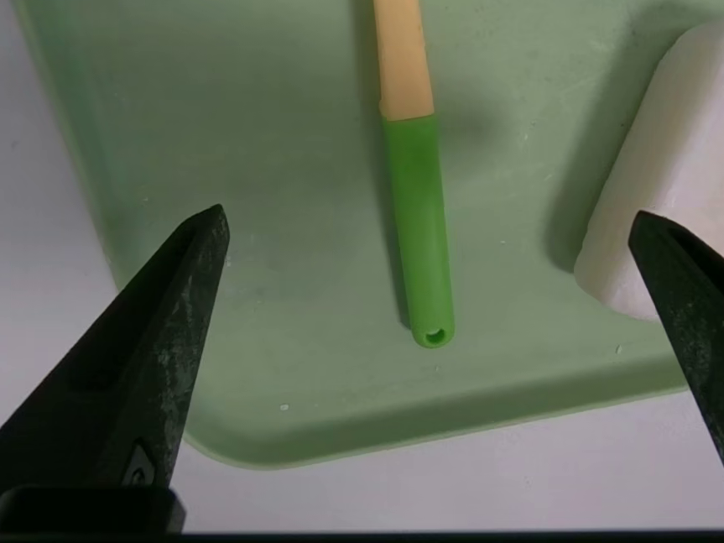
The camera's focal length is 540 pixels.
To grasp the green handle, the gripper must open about 14 millimetres.
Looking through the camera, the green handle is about 144 millimetres away.
